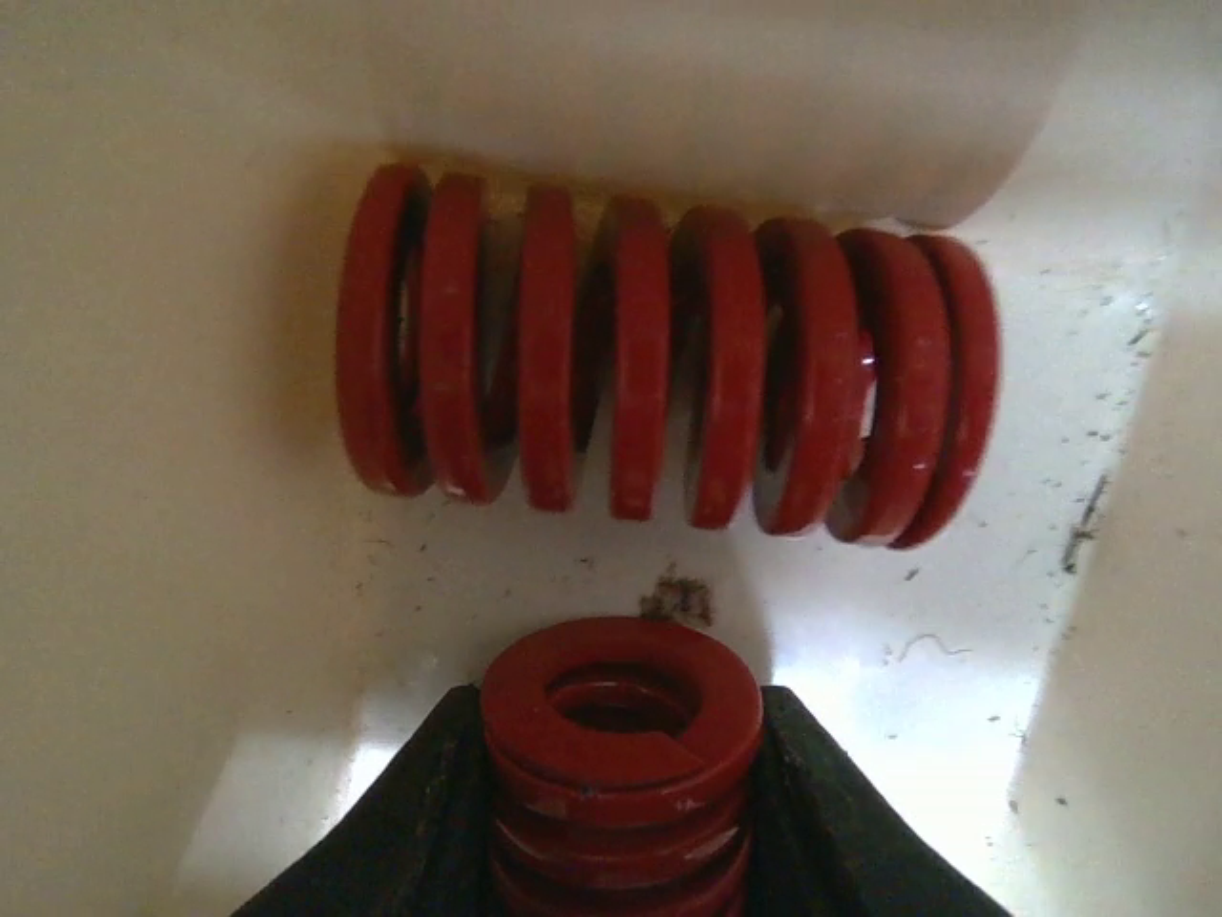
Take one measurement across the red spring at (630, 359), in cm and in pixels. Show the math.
True size: about 5.4 cm
Opposite edges: (339, 321), (993, 408)
Apparent size = sqrt((993 - 339)^2 + (408 - 321)^2) = 660 px
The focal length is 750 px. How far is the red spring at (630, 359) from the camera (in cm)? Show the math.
Distance = focal length * true size / apparent size = 750 * 5.4 / 660 = 6.1 cm
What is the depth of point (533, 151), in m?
0.078
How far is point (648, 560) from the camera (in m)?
0.093
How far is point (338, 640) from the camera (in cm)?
9.1
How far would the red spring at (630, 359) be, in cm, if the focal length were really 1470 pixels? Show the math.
Distance = focal length * true size / apparent size = 1470 * 5.4 / 660 = 12.0 cm
